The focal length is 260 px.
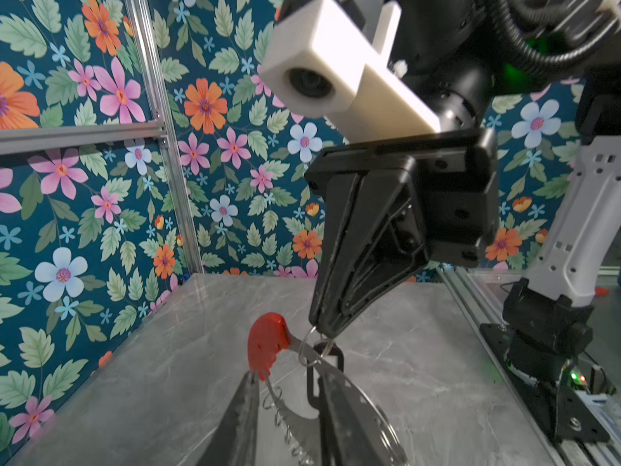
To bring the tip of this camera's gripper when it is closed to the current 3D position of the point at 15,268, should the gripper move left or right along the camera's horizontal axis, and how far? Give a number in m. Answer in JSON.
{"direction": "left", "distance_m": 0.444}

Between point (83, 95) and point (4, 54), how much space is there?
0.12 m

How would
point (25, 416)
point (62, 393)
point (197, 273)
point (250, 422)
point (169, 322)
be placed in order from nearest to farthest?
point (250, 422) → point (25, 416) → point (62, 393) → point (169, 322) → point (197, 273)

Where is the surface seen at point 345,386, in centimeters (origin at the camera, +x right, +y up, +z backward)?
(1.1, -4.5, -8.2)

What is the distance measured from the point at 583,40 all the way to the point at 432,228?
0.14 metres

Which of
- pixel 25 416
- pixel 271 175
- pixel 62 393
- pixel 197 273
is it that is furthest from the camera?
pixel 197 273

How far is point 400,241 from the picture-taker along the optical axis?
15.3 cm

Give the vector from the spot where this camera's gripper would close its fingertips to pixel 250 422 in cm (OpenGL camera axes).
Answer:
(-0.7, 0.6, 2.7)

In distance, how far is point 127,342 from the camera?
20.82 inches

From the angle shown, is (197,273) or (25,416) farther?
(197,273)

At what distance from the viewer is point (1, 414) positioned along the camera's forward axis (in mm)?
339

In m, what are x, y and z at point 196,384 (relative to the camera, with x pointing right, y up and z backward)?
(-0.200, -0.247, -0.439)

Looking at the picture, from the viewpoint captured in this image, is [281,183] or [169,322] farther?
[281,183]

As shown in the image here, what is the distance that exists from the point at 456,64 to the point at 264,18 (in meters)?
0.57

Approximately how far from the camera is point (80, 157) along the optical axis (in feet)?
1.52

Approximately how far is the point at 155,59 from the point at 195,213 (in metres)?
0.38

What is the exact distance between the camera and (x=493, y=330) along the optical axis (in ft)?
1.73

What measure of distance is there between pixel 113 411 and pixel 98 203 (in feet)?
1.19

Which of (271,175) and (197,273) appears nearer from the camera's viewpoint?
(271,175)

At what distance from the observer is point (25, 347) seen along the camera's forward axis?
1.216 feet

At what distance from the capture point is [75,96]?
452mm

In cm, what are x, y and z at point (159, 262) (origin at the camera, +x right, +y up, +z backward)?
(-40.9, -7.5, -67.2)

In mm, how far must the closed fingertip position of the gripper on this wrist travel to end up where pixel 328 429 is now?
27

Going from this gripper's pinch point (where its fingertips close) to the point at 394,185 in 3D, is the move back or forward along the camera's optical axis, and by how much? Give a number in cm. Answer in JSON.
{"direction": "forward", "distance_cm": 3.7}

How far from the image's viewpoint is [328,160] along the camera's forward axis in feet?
0.56

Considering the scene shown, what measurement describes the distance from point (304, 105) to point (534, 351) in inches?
19.50

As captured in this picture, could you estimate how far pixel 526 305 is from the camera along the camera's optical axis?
0.40 metres
